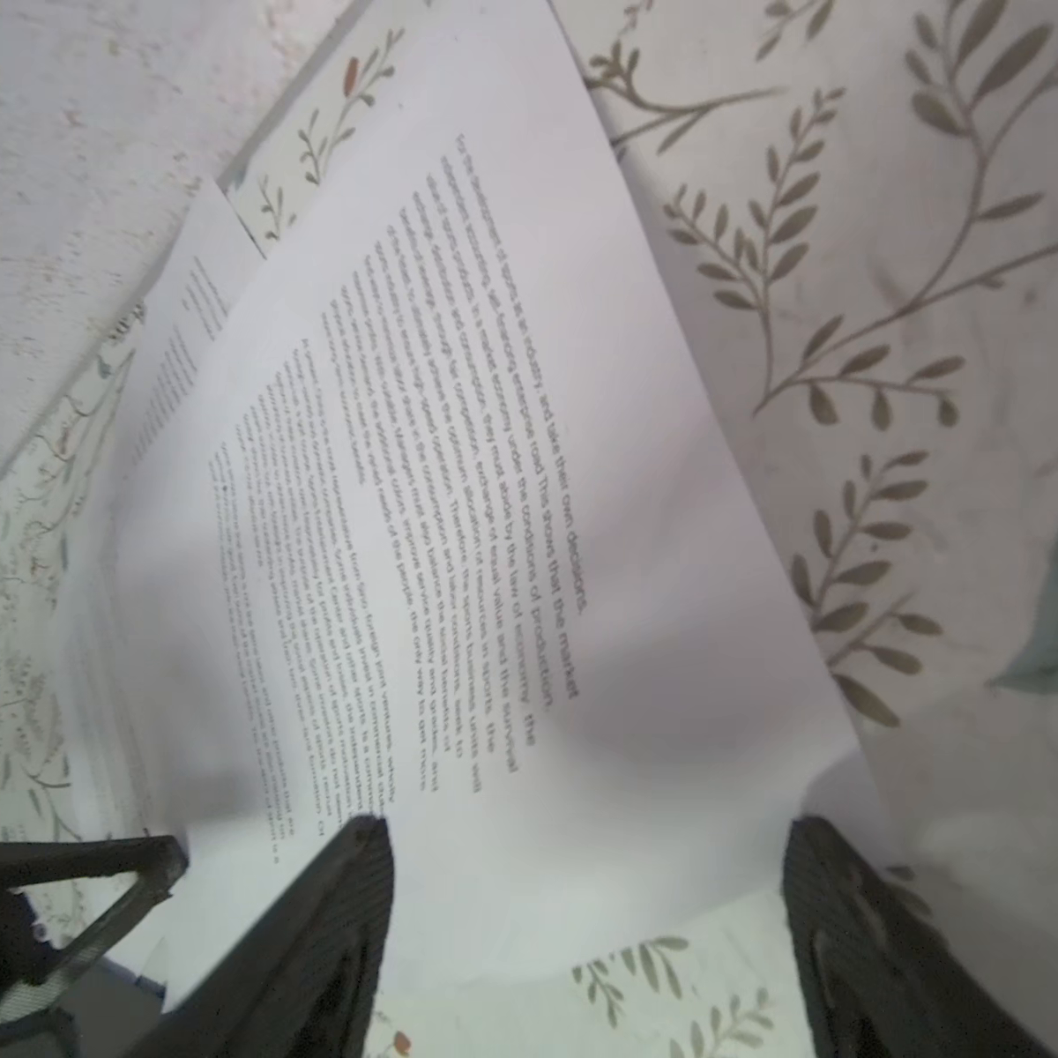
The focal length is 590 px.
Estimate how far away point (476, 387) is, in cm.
14.9
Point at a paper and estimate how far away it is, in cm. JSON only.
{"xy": [457, 607], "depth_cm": 14.9}
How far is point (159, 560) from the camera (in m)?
0.265
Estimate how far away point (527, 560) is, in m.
0.136
